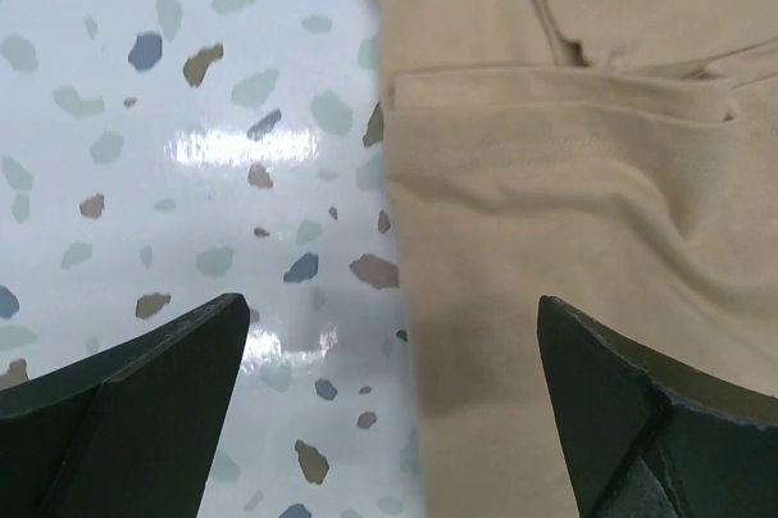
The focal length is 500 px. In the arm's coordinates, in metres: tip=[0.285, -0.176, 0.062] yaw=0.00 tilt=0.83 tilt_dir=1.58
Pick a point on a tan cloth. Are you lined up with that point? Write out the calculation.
Tan cloth: pixel (650, 196)
Spot straight below the gripper: (396, 287)
Error right in the image ~ 0.097 m
Error up in the image ~ 0.035 m
Image right, in the arm's axes = (cos(yaw), sin(yaw)) = (cos(0.00), sin(0.00)) = (1.000, 0.000)
Image up, in the arm's axes = (-sin(yaw), cos(yaw)) = (0.000, 1.000)
Move = error right * image right + error up * image up = 0.097 * (1.000, 0.000) + 0.035 * (0.000, 1.000) = (0.097, 0.035) m
Target = tip + move = (0.285, -0.176) + (0.097, 0.035) = (0.382, -0.141) m
Distance to move = sqrt(0.097**2 + 0.035**2) = 0.103 m
Lined up (within 0.02 m)? 0.103 >= 0.02, so no
